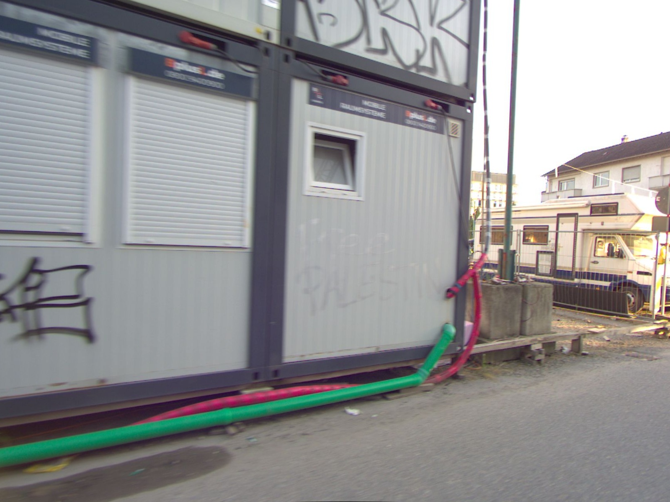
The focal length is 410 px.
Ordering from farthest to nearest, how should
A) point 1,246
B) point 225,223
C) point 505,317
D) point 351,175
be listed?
1. point 505,317
2. point 351,175
3. point 225,223
4. point 1,246

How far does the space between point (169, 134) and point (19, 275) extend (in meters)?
1.36

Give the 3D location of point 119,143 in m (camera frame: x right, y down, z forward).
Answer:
(-1.55, -0.74, 3.02)

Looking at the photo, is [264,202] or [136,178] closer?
[136,178]

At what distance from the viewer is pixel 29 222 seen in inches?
110

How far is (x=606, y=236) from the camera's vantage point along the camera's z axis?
11977mm

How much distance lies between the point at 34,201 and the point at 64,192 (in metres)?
0.18

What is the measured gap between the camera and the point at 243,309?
356 centimetres

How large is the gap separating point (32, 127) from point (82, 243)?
773mm

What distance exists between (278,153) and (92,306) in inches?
72.1

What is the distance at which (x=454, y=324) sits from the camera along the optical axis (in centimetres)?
478

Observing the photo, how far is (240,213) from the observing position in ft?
11.3

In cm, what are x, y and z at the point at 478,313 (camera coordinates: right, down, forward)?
(194, 81, 550)

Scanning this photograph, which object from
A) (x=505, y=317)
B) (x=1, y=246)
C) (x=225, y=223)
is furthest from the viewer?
(x=505, y=317)

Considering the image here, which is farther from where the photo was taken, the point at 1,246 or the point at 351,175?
the point at 351,175

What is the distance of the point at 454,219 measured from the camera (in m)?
4.68

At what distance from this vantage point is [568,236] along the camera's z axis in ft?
38.1

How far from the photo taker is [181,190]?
3.23 meters

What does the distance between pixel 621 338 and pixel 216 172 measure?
739 centimetres

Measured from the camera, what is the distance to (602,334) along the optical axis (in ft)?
23.8

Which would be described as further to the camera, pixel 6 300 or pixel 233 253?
pixel 233 253

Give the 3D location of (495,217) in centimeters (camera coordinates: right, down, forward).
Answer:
(556, -111, 1410)

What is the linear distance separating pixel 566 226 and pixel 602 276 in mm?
1639
